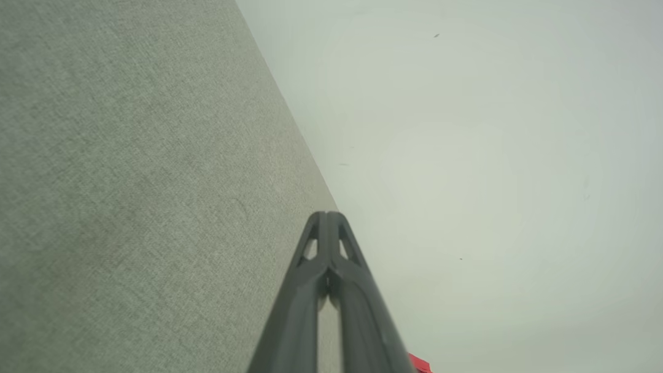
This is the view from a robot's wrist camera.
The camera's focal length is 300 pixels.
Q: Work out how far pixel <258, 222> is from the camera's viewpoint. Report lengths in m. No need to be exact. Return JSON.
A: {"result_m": 0.26}
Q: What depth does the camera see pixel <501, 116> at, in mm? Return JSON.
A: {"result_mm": 600}
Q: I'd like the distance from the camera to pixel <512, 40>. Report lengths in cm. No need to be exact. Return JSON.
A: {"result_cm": 54}
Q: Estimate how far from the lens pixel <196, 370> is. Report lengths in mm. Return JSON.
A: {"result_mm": 158}
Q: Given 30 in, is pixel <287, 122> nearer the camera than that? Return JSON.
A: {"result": true}
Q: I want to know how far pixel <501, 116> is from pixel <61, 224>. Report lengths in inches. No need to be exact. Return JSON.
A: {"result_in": 27}
